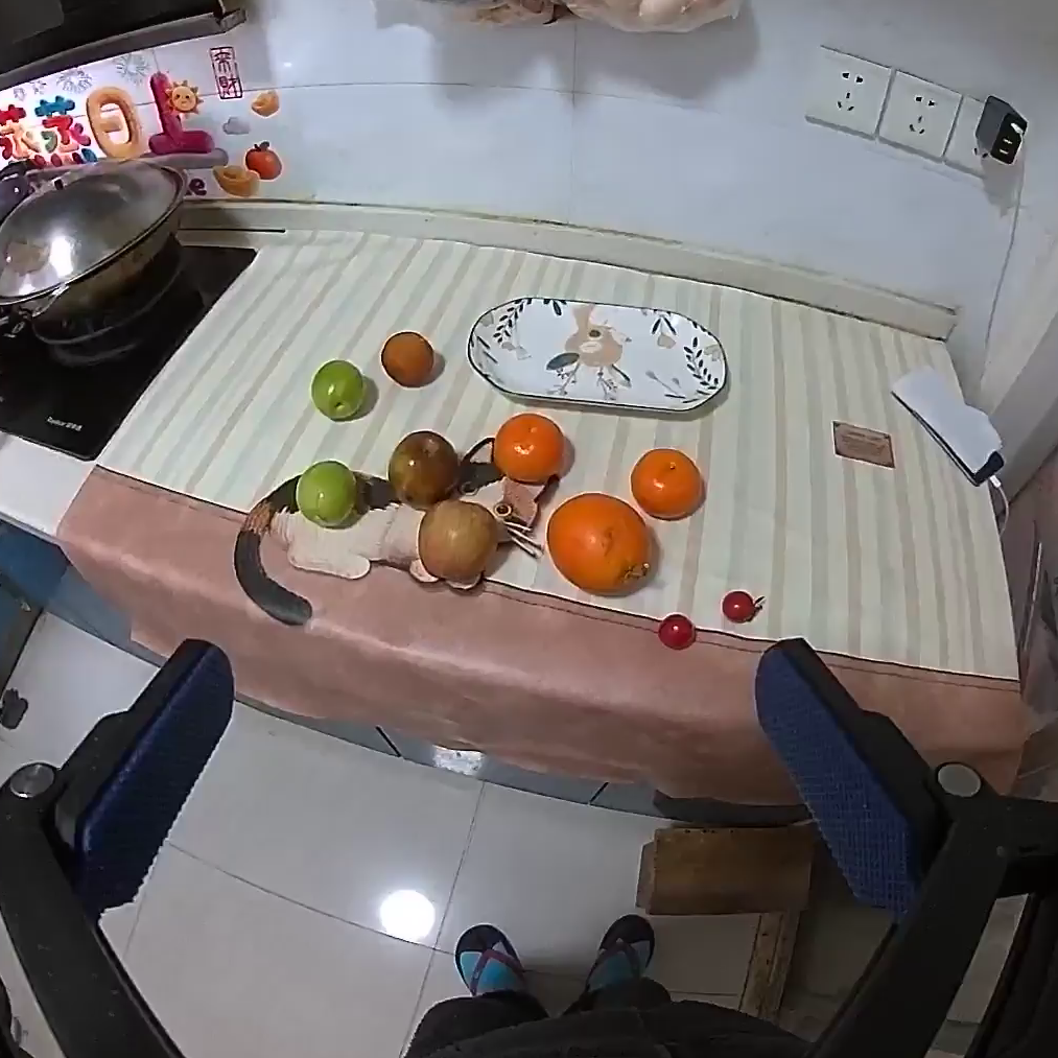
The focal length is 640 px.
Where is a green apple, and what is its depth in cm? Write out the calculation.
Location: (327, 494)
Edge pixels: (327, 461), (327, 526)
Apparent span = 526 - 461 = 65 px
Actual span ≈ 5.8 cm
Depth = focal length × actual span / apparent span = 640 × 5.8 / 65 = 57.1 cm
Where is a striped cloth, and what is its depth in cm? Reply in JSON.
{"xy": [866, 560], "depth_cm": 52.7}
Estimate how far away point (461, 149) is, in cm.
74.8
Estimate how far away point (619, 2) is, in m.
0.481
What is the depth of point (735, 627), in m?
0.496
